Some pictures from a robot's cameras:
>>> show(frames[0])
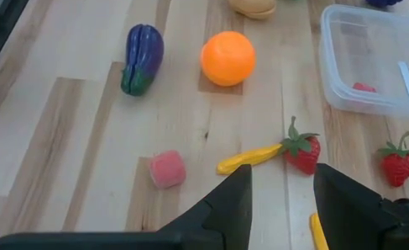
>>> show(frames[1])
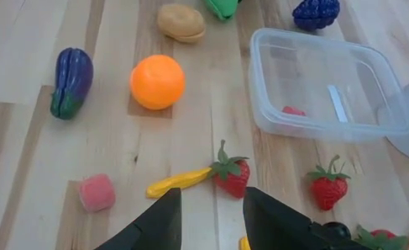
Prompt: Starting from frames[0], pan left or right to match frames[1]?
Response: right

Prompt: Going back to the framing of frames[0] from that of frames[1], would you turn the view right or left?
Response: left

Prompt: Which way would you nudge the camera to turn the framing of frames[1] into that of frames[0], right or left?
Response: left

